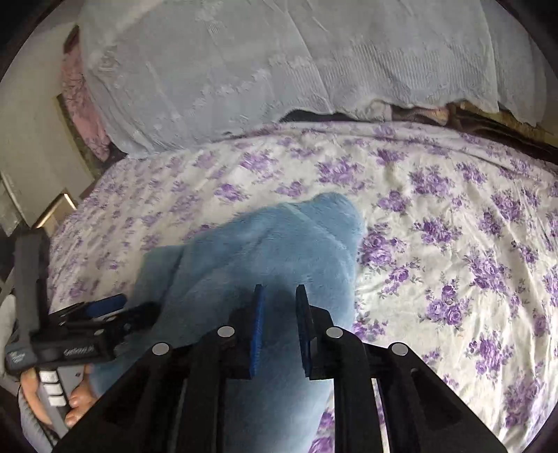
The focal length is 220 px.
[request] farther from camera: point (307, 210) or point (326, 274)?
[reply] Point (307, 210)
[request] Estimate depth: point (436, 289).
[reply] 0.17 m
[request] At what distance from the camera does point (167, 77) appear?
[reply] 0.48 m
